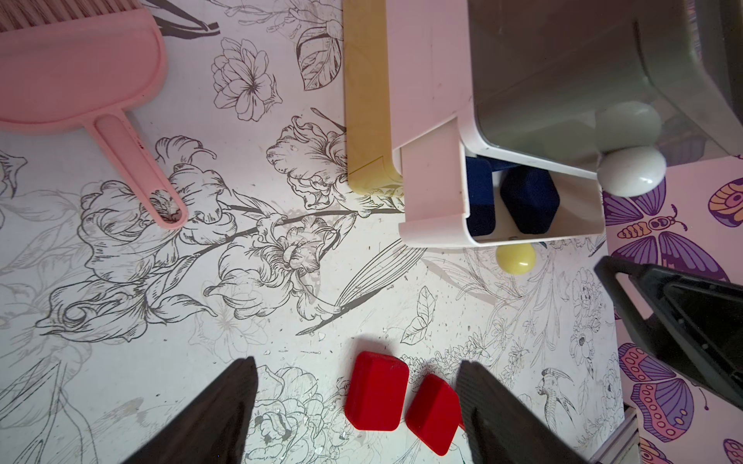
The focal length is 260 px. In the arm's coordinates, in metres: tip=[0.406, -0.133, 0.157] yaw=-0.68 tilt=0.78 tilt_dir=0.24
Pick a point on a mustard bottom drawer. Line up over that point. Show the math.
Mustard bottom drawer: at (363, 101)
Where the gripper would land: (272, 312)
Gap right in the image ≈ 0.062 m
Gap up in the image ≈ 0.171 m
Image right, in the arm's axes = (cos(yaw), sin(yaw)) = (cos(-0.68), sin(-0.68)) = (0.778, -0.629)
Image up, in the arm's axes = (-sin(yaw), cos(yaw)) = (0.629, 0.778)
Move = gap right · image right + gap up · image up = 0.062 · (0.778, -0.629) + 0.171 · (0.629, 0.778) = (0.156, 0.094) m
Goal = tip + move = (0.406, -0.133) + (0.156, 0.094) = (0.562, -0.039) m
Length of the move = √(0.156² + 0.094²) = 0.182 m
Lined up already (within 0.02 m)? 0.182 ≥ 0.02, so no
